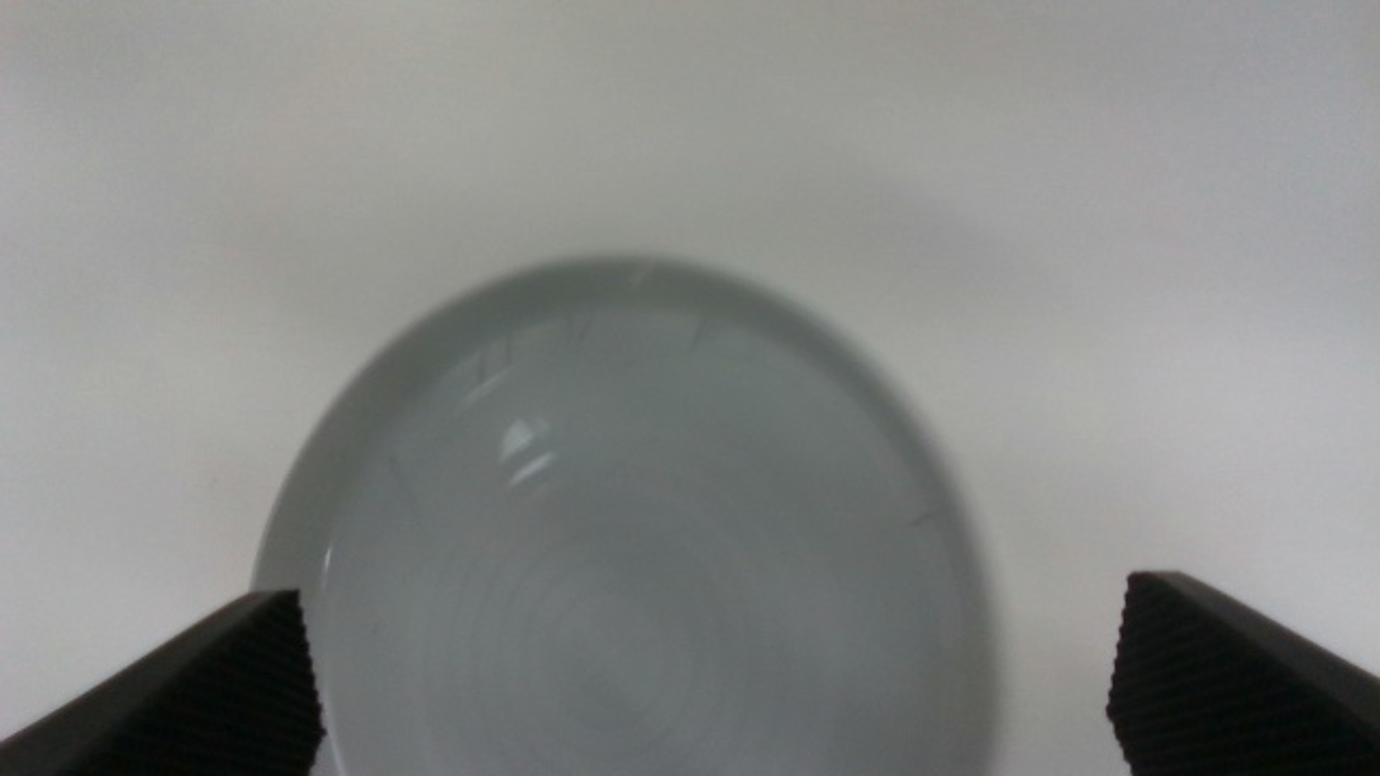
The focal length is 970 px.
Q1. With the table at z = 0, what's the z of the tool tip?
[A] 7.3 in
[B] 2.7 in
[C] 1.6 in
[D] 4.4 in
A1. [D]

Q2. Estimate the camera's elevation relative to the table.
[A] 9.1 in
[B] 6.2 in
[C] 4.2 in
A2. [A]

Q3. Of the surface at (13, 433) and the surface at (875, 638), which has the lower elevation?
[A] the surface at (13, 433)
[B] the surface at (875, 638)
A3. [B]

